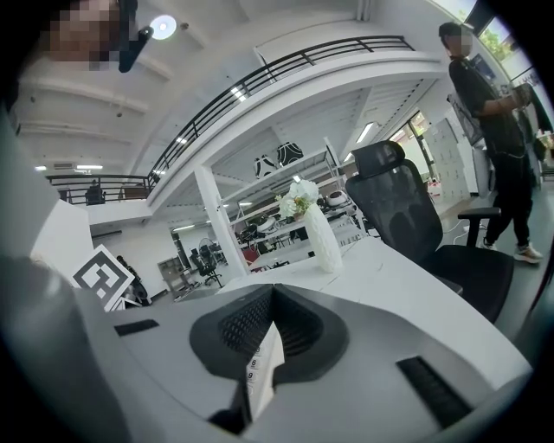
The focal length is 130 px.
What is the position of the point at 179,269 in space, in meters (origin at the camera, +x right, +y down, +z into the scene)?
(-3.515, 1.837, 3.993)

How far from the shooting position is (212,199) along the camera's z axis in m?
2.093

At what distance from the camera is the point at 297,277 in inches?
16.27

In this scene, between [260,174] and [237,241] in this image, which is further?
[237,241]

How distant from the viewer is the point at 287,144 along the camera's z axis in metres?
1.766

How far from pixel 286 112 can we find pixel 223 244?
91.68 inches

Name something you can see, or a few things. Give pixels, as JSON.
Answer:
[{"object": "keypad", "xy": [260, 372]}, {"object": "person", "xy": [498, 130]}]

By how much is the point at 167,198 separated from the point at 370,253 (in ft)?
11.852

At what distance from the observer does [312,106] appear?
1861 millimetres

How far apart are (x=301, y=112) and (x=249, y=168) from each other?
2.127 metres

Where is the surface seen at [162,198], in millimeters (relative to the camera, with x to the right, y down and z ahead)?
(-2731, -506, 2555)

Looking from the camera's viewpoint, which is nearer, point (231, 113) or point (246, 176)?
point (231, 113)

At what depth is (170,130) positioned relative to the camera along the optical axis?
3.981 metres

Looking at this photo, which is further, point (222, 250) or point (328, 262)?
point (222, 250)

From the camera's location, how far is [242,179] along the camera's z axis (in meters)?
4.231

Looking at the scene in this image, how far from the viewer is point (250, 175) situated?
413.3cm

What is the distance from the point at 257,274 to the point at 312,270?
0.281 meters

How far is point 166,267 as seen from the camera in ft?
11.824
